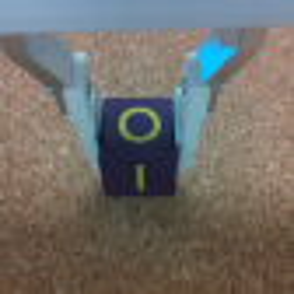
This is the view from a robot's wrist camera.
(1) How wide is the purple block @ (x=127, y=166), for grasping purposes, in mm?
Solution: My estimate is 34 mm.
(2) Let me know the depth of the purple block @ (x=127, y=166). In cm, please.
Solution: I'd estimate 18.4 cm.
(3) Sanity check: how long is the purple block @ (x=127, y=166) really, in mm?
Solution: around 50 mm
